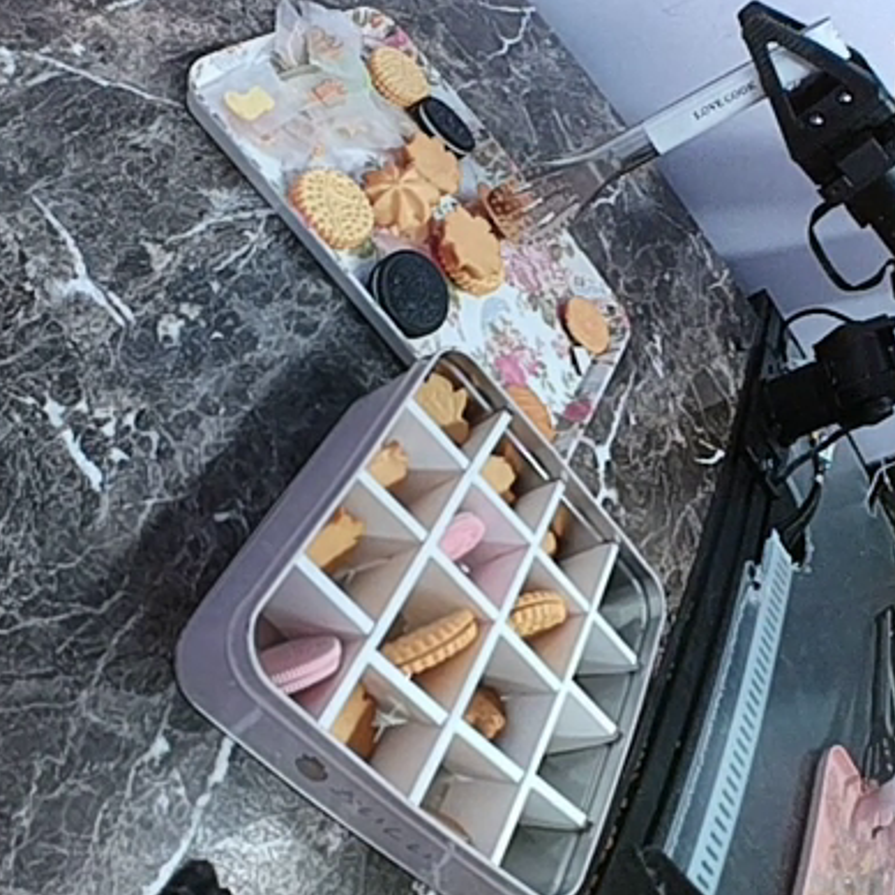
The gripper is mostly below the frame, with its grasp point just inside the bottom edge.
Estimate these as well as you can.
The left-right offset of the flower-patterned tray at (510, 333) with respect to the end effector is 6 centimetres to the right.
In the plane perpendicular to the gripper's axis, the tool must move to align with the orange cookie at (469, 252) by 3 centimetres to the right and 3 centimetres up.
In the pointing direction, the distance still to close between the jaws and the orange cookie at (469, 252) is 38 centimetres.
